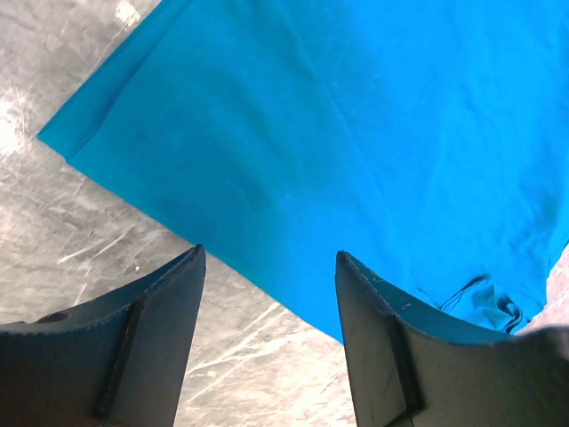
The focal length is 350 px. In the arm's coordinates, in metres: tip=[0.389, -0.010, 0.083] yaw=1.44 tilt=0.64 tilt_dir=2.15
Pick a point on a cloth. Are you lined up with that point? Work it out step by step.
Cloth: pixel (289, 132)
Where the gripper would land if lowered vertically: (216, 199)
Error right in the picture ≈ 0.046 m
Error up in the picture ≈ 0.034 m
Picture right, in the arm's axes = (cos(yaw), sin(yaw)) = (cos(1.44), sin(1.44)) = (0.130, 0.991)
Picture up, in the arm's axes = (-sin(yaw), cos(yaw)) = (-0.991, 0.130)
Move = error right * picture right + error up * picture up = 0.046 * (0.130, 0.991) + 0.034 * (-0.991, 0.130) = (-0.028, 0.050) m
Goal = tip + move = (0.389, -0.010) + (-0.028, 0.050) = (0.361, 0.040) m
Distance to move = sqrt((-0.028)^2 + 0.050^2) = 0.057 m
Lined up (within 0.02 m)? 0.057 >= 0.02, so no
